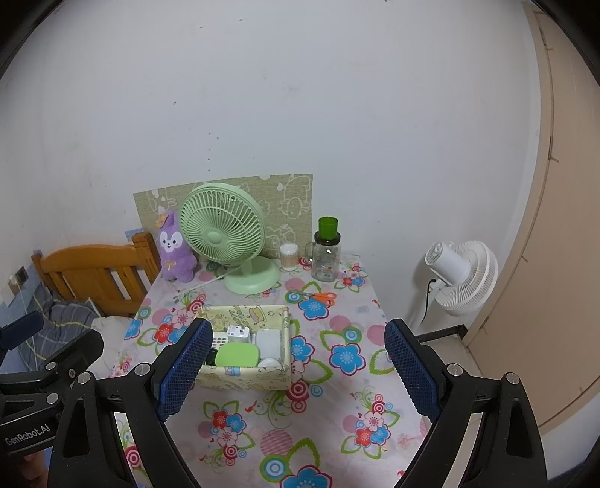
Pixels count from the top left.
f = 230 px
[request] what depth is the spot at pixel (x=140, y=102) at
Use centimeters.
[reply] 47.3 cm.
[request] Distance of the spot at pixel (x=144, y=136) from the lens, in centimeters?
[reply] 53.4 cm.
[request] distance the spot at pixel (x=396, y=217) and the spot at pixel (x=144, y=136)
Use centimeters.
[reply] 87.0 cm.
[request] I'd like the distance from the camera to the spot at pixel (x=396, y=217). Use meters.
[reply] 0.758 m.
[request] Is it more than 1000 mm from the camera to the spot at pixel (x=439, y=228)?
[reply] Nope.
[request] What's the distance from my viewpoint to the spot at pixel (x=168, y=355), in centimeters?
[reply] 7.2 cm.
